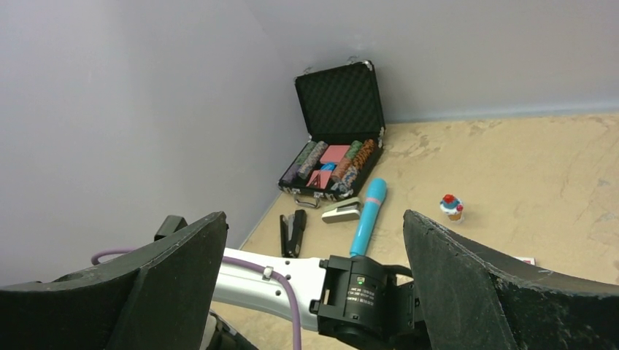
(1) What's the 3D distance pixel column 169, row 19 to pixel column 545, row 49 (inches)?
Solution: 33.5 inches
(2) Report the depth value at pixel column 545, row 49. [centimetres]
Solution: 61.1 centimetres
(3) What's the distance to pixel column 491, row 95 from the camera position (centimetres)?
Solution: 74.2 centimetres
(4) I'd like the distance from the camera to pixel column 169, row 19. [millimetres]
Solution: 793 millimetres
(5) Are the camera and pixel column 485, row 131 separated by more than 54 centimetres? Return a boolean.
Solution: True
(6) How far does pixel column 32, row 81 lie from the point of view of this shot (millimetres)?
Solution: 627 millimetres
